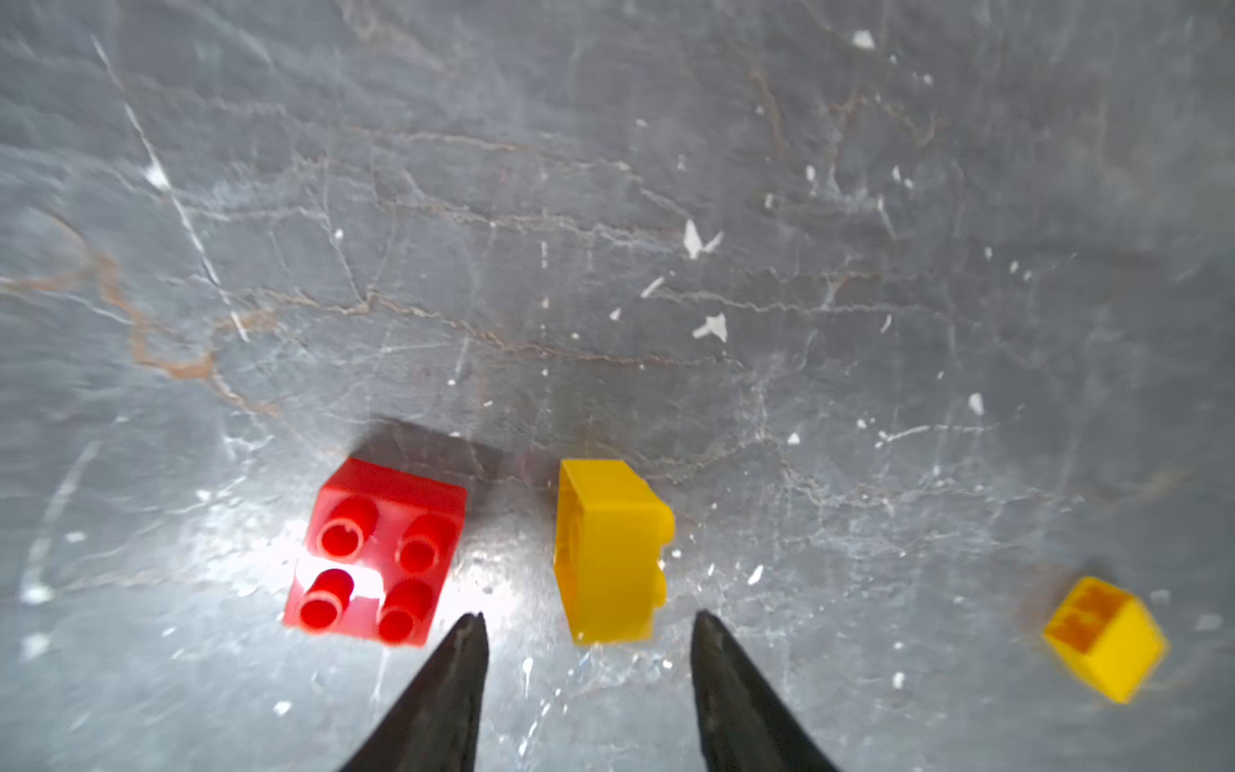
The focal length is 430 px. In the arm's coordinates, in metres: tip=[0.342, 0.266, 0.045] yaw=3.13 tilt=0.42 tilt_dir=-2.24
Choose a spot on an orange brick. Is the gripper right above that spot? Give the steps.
Orange brick: at (612, 554)
Where the gripper would land: (596, 632)
Gap right in the picture ~ 0.004 m
Gap up in the picture ~ 0.016 m
Picture right, in the arm's axes = (cos(yaw), sin(yaw)) = (cos(3.13), sin(3.13)) = (-1.000, 0.012)
Picture up, in the arm's axes = (-sin(yaw), cos(yaw)) = (-0.012, -1.000)
Move = gap right * picture right + gap up * picture up = 0.004 * (-1.000, 0.012) + 0.016 * (-0.012, -1.000) = (-0.004, -0.016) m
New position = tip + move = (0.342, 0.266) + (-0.004, -0.016) = (0.338, 0.250) m
Distance to move = sqrt((-0.004)**2 + (-0.016)**2) = 0.016 m
Lined up (within 0.02 m)? 0.016 < 0.02, so yes
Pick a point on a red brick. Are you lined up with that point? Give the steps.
Red brick: at (378, 551)
Where the gripper would land: (596, 632)
Gap right in the picture ~ -0.046 m
Gap up in the picture ~ 0.015 m
Picture right, in the arm's axes = (cos(yaw), sin(yaw)) = (cos(3.13), sin(3.13)) = (-1.000, 0.012)
Picture up, in the arm's axes = (-sin(yaw), cos(yaw)) = (-0.012, -1.000)
Move = gap right * picture right + gap up * picture up = -0.046 * (-1.000, 0.012) + 0.015 * (-0.012, -1.000) = (0.046, -0.016) m
New position = tip + move = (0.342, 0.266) + (0.046, -0.016) = (0.388, 0.250) m
Distance to move = sqrt(0.046**2 + (-0.016)**2) = 0.049 m
Lined up (within 0.02 m)? 0.049 >= 0.02, so no
